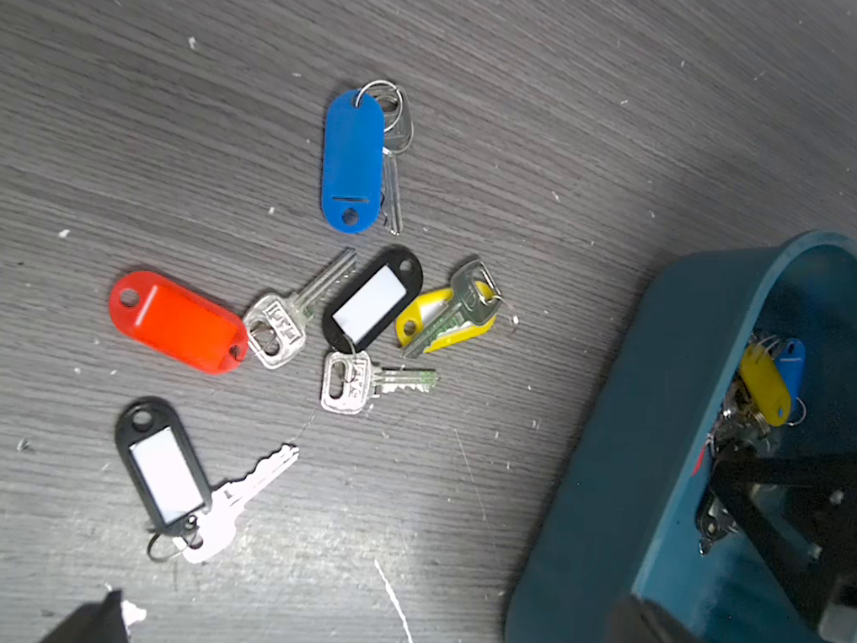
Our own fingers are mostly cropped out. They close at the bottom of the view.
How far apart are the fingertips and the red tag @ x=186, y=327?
126 mm

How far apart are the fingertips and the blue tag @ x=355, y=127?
164 mm

